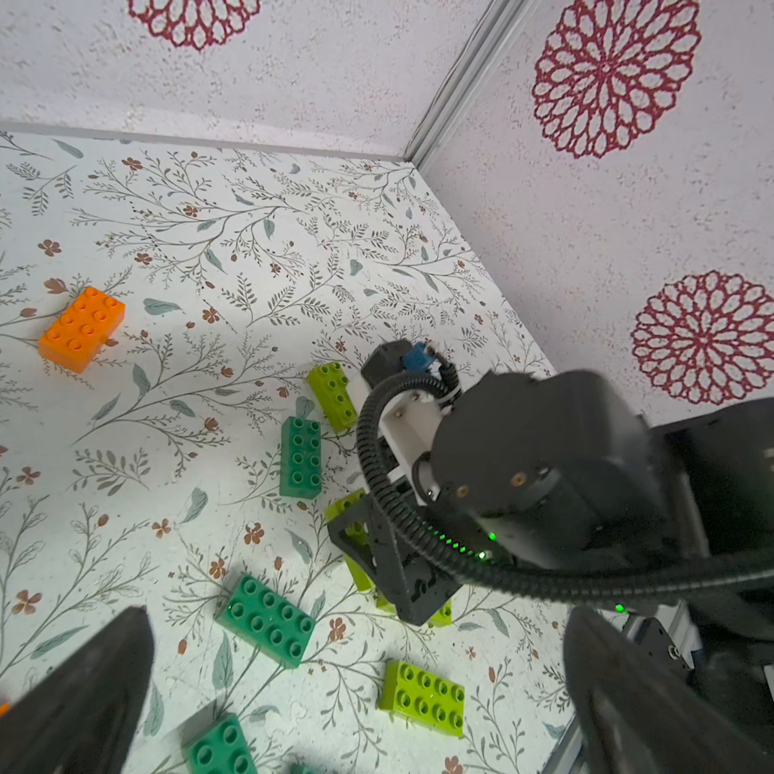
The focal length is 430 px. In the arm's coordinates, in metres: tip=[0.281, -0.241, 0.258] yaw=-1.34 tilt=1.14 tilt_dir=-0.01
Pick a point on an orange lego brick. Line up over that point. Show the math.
Orange lego brick: at (91, 318)
Spot straight below the gripper: (181, 682)
Offset right in the picture ~ -0.125 m
Offset up in the picture ~ 0.227 m
Picture right, in the arm's axes = (cos(yaw), sin(yaw)) = (cos(-1.34), sin(-1.34)) = (0.229, -0.973)
Picture up, in the arm's axes = (-sin(yaw), cos(yaw)) = (0.973, 0.229)
Move = offset right * picture right + offset up * picture up = -0.125 * (0.229, -0.973) + 0.227 * (0.973, 0.229) = (0.192, 0.174) m
Goal = tip + move = (0.281, -0.241) + (0.192, 0.174) = (0.473, -0.067) m
Distance to move = sqrt(0.192**2 + 0.174**2) = 0.259 m
Lined up before the move (within 0.02 m)? 0.259 >= 0.02, so no
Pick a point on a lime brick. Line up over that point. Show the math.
Lime brick: at (422, 697)
Spot straight below the gripper: (181, 682)
Offset right in the picture ~ 0.173 m
Offset up in the picture ~ -0.006 m
Picture right, in the arm's axes = (cos(yaw), sin(yaw)) = (cos(-1.34), sin(-1.34)) = (0.229, -0.973)
Picture up, in the arm's axes = (-sin(yaw), cos(yaw)) = (0.973, 0.229)
Move = offset right * picture right + offset up * picture up = 0.173 * (0.229, -0.973) + (-0.006) * (0.973, 0.229) = (0.034, -0.170) m
Goal = tip + move = (0.281, -0.241) + (0.034, -0.170) = (0.315, -0.411) m
Distance to move = sqrt(0.034**2 + (-0.170)**2) = 0.173 m
Lined up before the move (within 0.02 m)? 0.173 >= 0.02, so no
